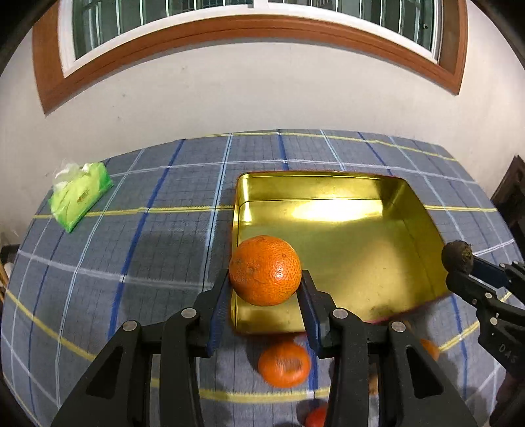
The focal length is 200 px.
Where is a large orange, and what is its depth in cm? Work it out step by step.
Pixel: (265, 266)
Edges: (229, 270), (301, 270)
Span in pixels = 301 - 229 = 72 px
Real span ≈ 3.8 cm
Distance = focal length × real span / span in pixels = 200 × 3.8 / 72 = 10.6 cm
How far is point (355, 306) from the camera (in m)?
0.176
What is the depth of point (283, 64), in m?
0.399
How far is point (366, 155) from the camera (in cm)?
36.3
